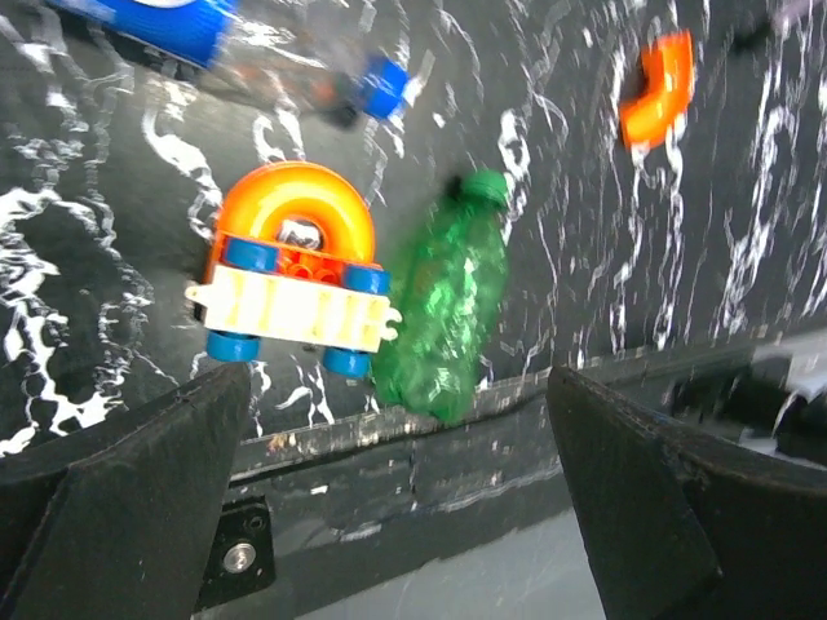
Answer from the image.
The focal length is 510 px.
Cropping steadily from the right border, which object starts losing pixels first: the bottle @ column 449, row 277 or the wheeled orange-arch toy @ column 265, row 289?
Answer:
the bottle
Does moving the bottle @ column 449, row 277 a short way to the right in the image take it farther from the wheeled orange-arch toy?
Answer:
yes
